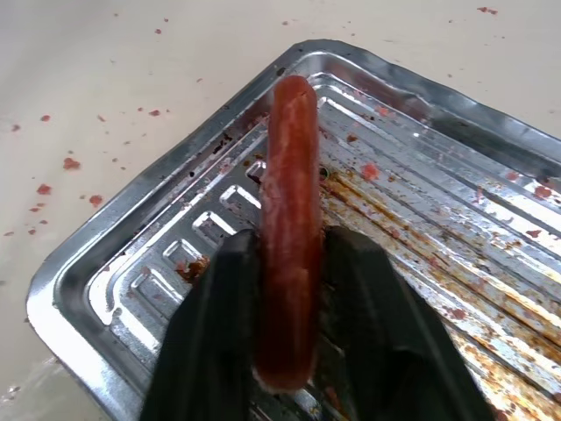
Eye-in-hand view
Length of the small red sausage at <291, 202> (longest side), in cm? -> It comes to about 9.1 centimeters.
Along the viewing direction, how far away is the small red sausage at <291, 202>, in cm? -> 9.0 centimeters from the camera.
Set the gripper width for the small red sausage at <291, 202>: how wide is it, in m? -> Close to 0.017 meters.
